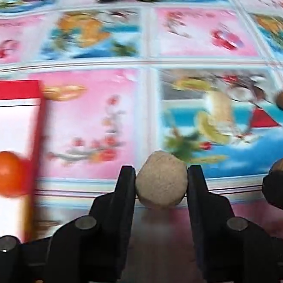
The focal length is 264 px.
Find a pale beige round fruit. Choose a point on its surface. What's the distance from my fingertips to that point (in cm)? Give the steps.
Where the fingertips would meet: pixel (158, 176), depth ≈ 13.1 cm
Pale beige round fruit: pixel (161, 190), depth ≈ 10.6 cm
Ahead = object depth - fingertip depth = 10.6 - 13.1 = -2.5 cm
Right of the fingertips ≈ 0.2 cm
Down from the fingertips ≈ 0.0 cm
Straight-line distance = √(ahead² + right² + down²) = √((-2.5)² + 0.2² + 0.0²) = 2.5 cm
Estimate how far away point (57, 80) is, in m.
0.254
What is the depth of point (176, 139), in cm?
20.9
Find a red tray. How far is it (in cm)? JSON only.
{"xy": [35, 134], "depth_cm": 18.0}
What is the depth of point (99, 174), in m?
0.185
